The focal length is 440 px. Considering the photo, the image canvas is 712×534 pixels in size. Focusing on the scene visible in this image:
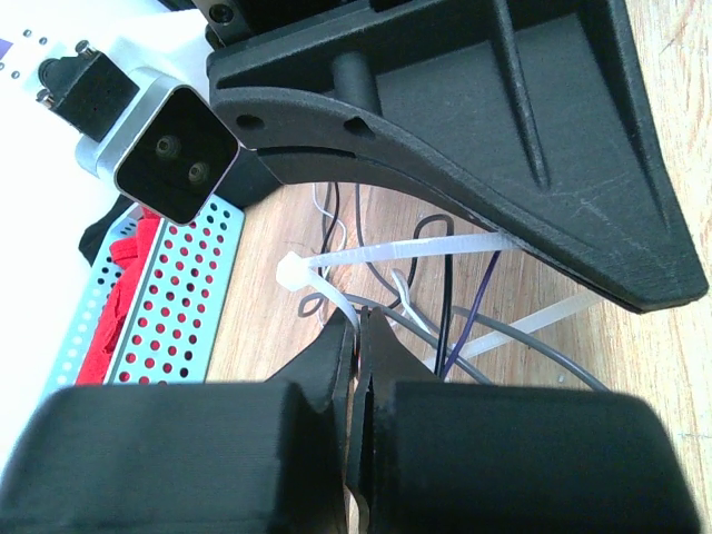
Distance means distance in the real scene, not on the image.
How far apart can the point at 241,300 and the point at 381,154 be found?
31.4 cm

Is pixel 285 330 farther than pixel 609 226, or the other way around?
pixel 285 330

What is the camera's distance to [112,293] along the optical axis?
468 mm

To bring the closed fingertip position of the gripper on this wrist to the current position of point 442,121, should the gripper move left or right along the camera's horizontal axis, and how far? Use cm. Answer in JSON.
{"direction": "right", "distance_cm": 2.6}

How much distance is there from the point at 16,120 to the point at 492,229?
2.117ft

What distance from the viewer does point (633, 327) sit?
6.37 inches

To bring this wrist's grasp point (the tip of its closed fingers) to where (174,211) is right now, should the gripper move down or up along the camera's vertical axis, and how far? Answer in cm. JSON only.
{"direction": "up", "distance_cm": 3.9}

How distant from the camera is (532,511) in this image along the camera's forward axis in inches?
1.14

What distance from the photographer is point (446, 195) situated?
110 millimetres

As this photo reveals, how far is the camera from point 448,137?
10.1cm

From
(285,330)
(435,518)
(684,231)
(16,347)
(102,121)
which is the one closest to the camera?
(435,518)

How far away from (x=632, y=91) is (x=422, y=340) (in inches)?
6.37

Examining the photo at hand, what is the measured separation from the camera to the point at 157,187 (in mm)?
149

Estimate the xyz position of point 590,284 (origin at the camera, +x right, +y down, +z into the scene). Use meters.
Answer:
(0.053, 0.004, 0.099)

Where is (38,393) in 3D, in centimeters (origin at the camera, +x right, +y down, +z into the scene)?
(-36.8, 14.5, 49.9)

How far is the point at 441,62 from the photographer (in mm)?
105

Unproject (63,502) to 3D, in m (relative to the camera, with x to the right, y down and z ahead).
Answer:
(-0.020, 0.016, 0.030)

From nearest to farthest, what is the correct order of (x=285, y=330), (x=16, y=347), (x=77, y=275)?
(x=285, y=330), (x=16, y=347), (x=77, y=275)

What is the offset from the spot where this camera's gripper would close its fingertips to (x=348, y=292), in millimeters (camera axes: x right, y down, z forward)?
(1, -2, 144)

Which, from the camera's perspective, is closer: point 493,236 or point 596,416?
point 596,416

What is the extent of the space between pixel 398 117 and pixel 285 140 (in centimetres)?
3.4

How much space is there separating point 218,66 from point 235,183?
0.360 metres

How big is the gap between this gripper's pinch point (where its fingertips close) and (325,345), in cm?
4.5

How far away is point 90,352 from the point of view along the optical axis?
455 millimetres

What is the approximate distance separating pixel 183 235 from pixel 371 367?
0.356 metres

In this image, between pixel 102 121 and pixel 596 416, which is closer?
pixel 596 416

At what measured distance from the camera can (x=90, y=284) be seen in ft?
1.685
